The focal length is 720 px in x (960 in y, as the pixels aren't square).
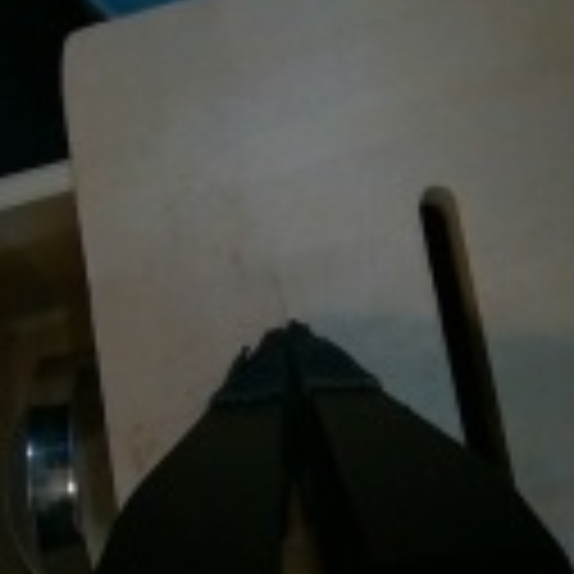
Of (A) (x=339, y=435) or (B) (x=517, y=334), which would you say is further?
(B) (x=517, y=334)

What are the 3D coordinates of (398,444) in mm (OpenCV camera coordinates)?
(15, 16, 100)

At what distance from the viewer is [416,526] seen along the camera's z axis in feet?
0.27

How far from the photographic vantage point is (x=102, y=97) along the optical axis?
0.14 metres

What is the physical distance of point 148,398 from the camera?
0.14 m

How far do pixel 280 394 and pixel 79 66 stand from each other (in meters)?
0.07

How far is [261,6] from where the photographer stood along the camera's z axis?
147 mm

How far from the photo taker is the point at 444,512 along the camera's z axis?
3.33 inches

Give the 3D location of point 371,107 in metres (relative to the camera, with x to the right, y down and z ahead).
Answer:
(0.017, -0.027, 0.146)

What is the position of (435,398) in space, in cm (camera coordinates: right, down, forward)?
(2.9, 1.6, 14.0)

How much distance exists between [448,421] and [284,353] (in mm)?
34

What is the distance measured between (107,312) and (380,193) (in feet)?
0.19

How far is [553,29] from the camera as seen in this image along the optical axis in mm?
151

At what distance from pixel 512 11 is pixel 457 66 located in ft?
0.05

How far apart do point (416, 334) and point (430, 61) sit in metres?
0.04

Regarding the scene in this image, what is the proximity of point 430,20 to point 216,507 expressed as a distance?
9.5 cm

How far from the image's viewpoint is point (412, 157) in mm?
146

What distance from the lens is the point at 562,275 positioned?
0.14 metres

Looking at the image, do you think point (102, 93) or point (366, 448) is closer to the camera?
point (366, 448)

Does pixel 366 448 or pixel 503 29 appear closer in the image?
pixel 366 448

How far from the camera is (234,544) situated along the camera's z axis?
8.0 centimetres
